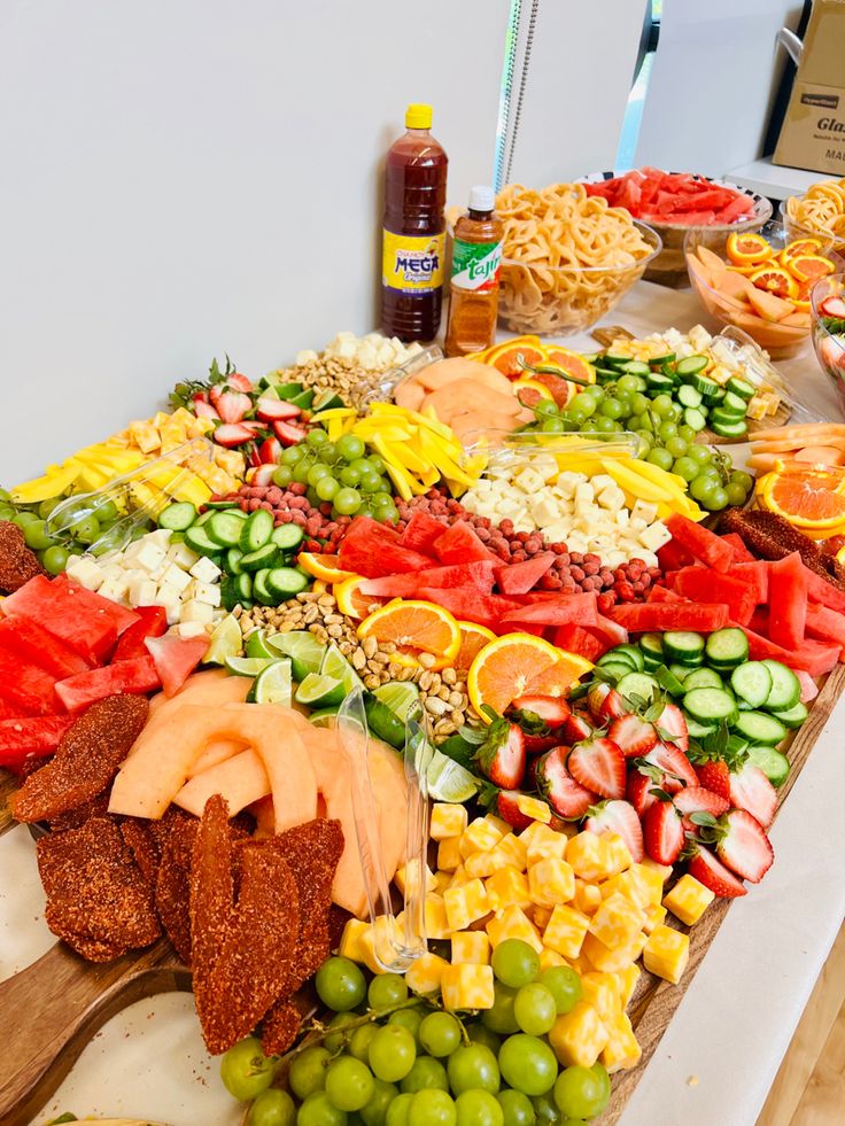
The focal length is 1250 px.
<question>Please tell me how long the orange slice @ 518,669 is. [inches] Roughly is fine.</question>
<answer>About 3 inches</answer>
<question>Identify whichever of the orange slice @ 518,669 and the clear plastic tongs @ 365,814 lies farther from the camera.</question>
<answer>The orange slice</answer>
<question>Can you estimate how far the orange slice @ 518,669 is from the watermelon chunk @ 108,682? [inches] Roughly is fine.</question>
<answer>About 11 inches</answer>
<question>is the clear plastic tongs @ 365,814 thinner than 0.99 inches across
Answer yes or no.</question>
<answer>No</answer>
